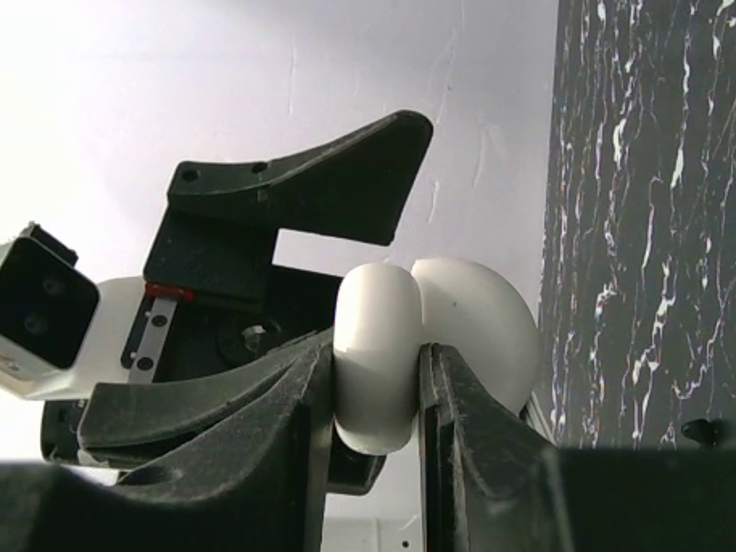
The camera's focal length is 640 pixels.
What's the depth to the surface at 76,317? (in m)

roughly 0.261 meters

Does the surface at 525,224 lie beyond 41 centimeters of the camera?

yes

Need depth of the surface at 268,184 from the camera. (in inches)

roughly 10.5 inches

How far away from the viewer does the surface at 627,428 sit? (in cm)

roughly 49.1 centimeters

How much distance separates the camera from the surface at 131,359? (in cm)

roughly 25.3 centimeters

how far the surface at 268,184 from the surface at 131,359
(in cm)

roughly 8.8 centimeters

